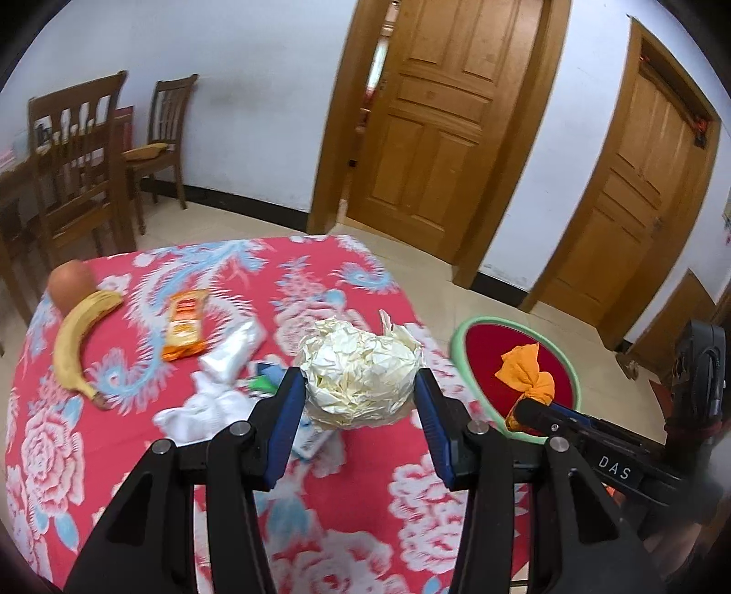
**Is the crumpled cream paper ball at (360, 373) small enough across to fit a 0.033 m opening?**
no

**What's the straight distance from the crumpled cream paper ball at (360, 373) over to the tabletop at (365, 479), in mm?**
roughly 144 mm

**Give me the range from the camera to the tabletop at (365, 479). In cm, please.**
roughly 20.2 cm

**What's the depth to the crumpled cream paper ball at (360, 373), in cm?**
roughly 11.9 cm

